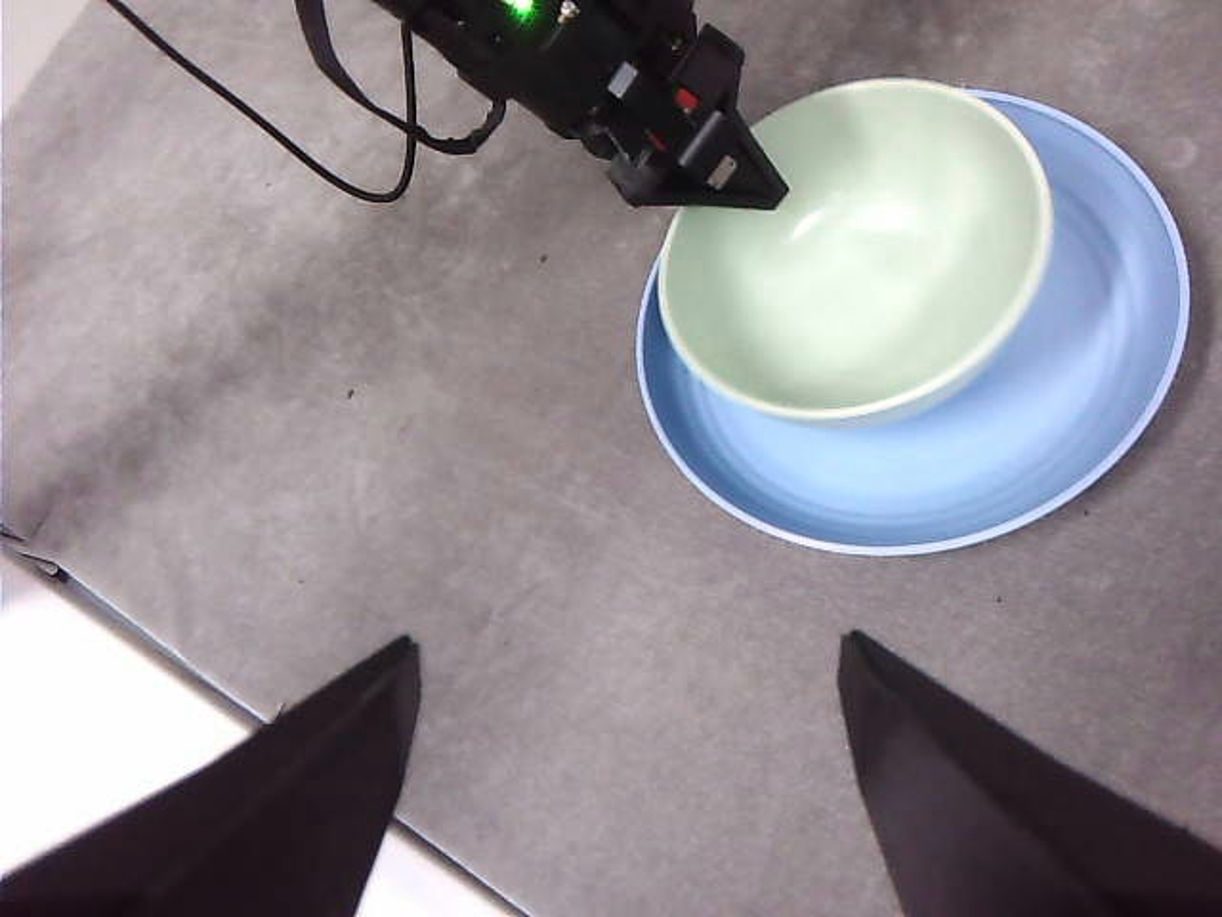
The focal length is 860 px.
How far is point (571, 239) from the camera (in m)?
0.434
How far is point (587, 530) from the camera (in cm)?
37.0
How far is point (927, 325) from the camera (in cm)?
33.8
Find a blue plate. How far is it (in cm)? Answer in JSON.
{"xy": [957, 476], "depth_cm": 31.8}
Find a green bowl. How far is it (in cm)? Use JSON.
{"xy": [850, 304], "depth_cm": 36.2}
